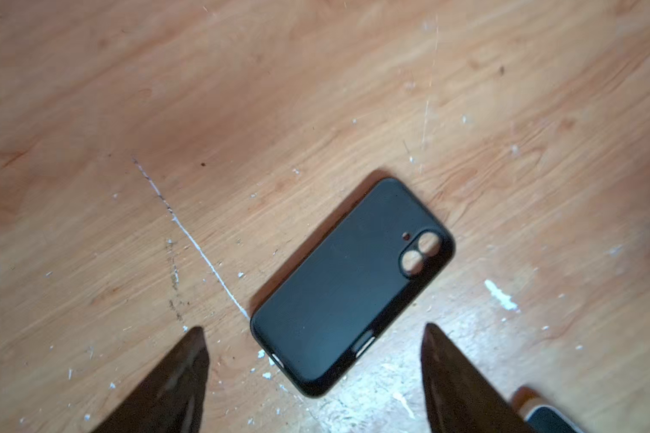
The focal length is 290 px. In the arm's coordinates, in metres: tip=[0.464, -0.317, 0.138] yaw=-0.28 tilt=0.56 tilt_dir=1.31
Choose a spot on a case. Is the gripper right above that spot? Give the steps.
Case: at (354, 284)
Where the gripper would land: (307, 266)
Offset right in the picture ≈ 0.034 m
Offset up in the picture ≈ -0.013 m
Picture right, in the arm's axes = (cos(yaw), sin(yaw)) = (cos(-0.28), sin(-0.28)) = (0.961, -0.276)
Picture up, in the arm's axes = (-sin(yaw), cos(yaw)) = (0.276, 0.961)
Move = offset right × picture right + offset up × picture up = 0.034 × (0.961, -0.276) + (-0.013) × (0.276, 0.961) = (0.029, -0.022) m
Target = tip + move = (0.464, -0.317) + (0.029, -0.022) = (0.493, -0.339) m
Distance to move = √(0.029² + (-0.022)²) = 0.036 m
Lined up (within 0.02 m)? 0.036 ≥ 0.02, so no
